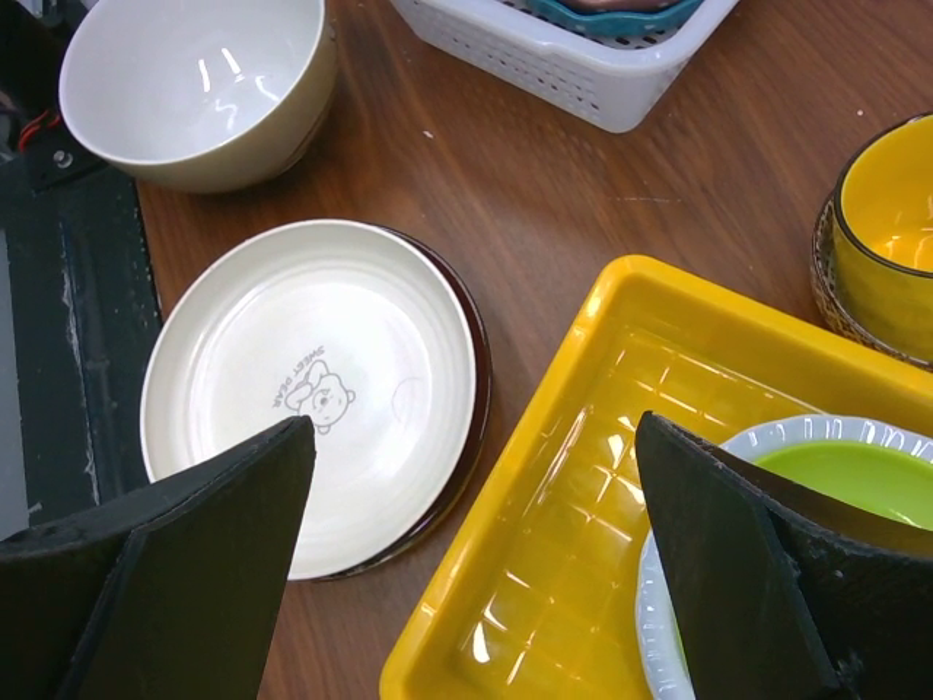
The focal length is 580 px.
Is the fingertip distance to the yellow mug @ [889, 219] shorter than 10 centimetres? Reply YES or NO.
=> NO.
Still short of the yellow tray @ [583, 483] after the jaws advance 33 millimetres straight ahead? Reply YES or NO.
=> YES.
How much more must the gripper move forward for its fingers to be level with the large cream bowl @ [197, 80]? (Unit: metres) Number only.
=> 0.34
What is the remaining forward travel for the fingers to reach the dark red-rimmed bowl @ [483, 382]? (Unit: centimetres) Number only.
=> 10
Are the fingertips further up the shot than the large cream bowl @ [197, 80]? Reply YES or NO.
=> NO.
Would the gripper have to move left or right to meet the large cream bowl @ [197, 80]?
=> left
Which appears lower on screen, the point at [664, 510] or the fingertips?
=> The point at [664, 510].
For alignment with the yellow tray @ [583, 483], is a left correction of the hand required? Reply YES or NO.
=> NO.
